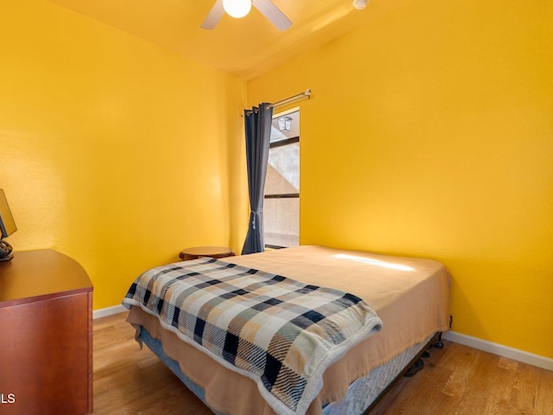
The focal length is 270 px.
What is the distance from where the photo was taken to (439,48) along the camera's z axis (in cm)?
224

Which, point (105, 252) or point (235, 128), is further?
point (235, 128)

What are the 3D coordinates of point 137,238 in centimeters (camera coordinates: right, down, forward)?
(-146, 33, 276)

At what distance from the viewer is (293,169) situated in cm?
346

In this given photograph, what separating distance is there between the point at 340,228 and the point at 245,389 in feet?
6.71

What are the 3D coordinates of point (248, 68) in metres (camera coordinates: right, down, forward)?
(-0.37, -1.78, 3.45)

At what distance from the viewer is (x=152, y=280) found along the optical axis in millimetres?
1633

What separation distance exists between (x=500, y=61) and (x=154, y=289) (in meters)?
2.76

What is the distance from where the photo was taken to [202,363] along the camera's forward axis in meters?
1.22

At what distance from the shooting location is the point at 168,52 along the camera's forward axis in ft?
9.79

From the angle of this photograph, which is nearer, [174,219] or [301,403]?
[301,403]

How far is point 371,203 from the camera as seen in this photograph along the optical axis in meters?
2.62

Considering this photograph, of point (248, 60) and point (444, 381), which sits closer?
point (444, 381)

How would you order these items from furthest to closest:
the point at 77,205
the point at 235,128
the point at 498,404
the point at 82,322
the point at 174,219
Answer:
the point at 235,128, the point at 174,219, the point at 77,205, the point at 498,404, the point at 82,322

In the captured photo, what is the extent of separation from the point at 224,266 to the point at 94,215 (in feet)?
5.00

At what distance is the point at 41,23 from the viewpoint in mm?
2186

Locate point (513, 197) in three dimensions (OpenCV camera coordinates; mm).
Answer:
(1602, -71, 1951)

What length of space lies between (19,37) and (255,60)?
221cm

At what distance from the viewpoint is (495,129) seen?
2.01 m

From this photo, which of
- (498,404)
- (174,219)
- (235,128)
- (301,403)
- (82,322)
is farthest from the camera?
(235,128)

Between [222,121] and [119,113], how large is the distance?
1266mm

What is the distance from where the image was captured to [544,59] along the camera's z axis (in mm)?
1851

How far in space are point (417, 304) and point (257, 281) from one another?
93 centimetres
